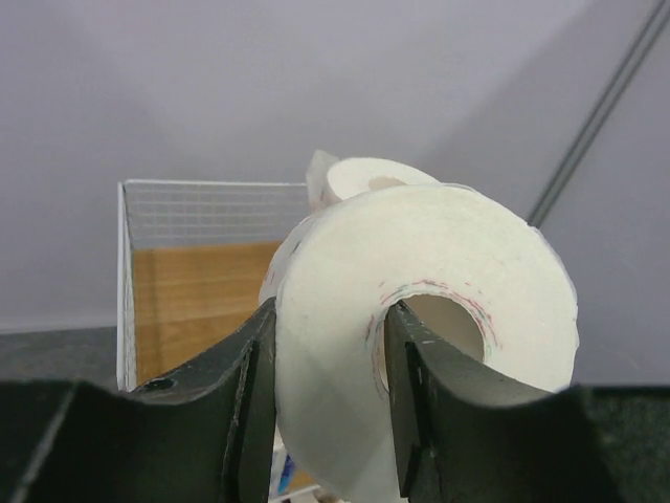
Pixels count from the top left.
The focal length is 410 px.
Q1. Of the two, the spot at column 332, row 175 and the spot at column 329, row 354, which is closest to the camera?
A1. the spot at column 329, row 354

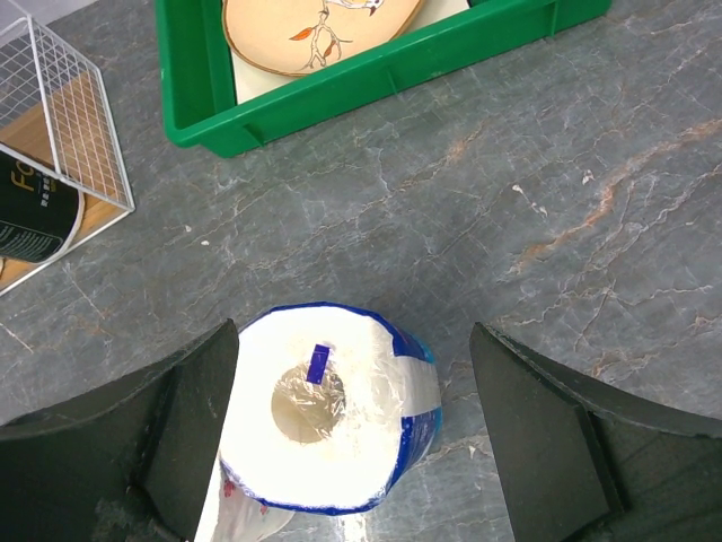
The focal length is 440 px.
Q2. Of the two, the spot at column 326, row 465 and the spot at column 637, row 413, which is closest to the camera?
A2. the spot at column 637, row 413

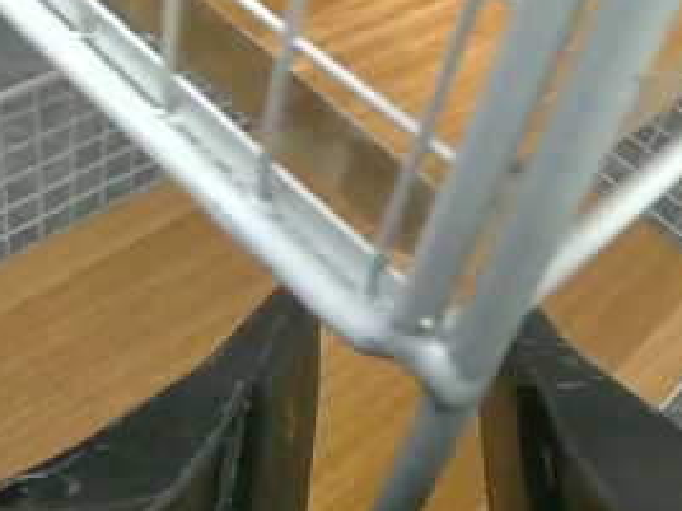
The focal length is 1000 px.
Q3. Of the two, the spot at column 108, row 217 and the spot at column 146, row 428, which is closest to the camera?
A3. the spot at column 146, row 428

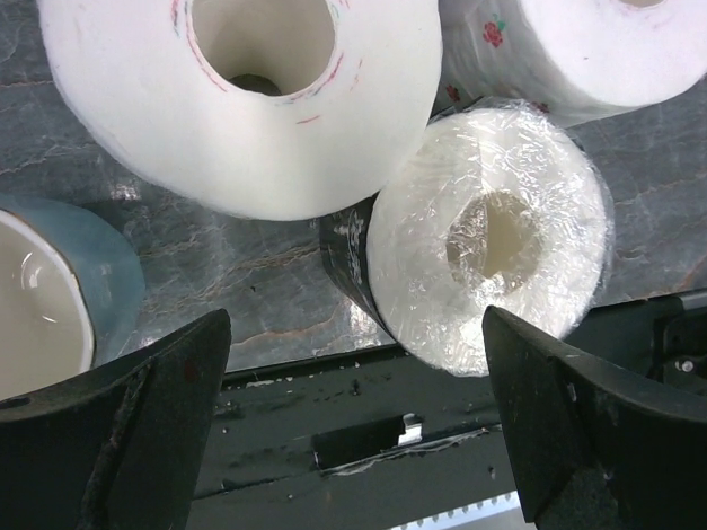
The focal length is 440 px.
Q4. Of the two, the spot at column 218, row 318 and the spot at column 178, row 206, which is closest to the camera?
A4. the spot at column 218, row 318

